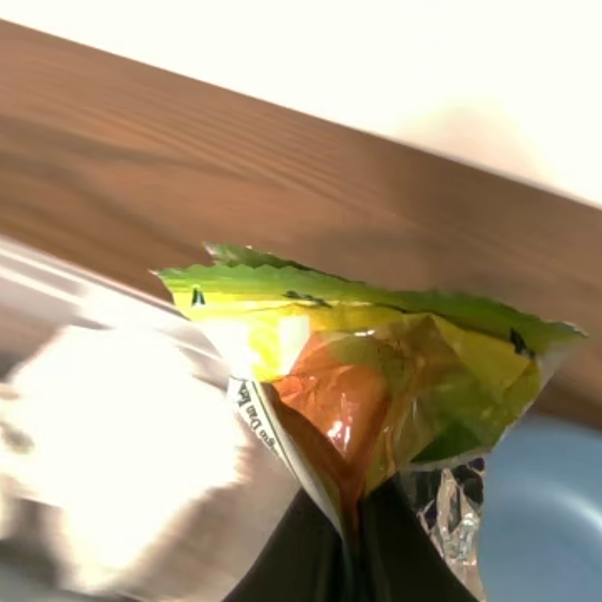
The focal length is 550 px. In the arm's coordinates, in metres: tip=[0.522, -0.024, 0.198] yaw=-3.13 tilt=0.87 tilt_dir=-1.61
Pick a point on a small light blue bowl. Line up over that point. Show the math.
Small light blue bowl: pixel (601, 534)
Spot straight below the gripper: (337, 494)
Error right in the picture: about 0.145 m
Error up in the picture: about -0.004 m
Picture right, in the arm's axes = (cos(yaw), sin(yaw)) = (cos(-3.13), sin(-3.13)) = (-1.000, -0.012)
Picture up, in the arm's axes = (-sin(yaw), cos(yaw)) = (0.012, -1.000)
Move = error right * picture right + error up * picture up = 0.145 * (-1.000, -0.012) + (-0.004) * (0.012, -1.000) = (-0.145, 0.002) m
Target = tip + move = (0.522, -0.024) + (-0.145, 0.002) = (0.377, -0.022) m
Distance to move = sqrt((-0.145)^2 + 0.002^2) = 0.145 m
Lined up before moving (within 0.02 m)? 0.145 >= 0.02, so no
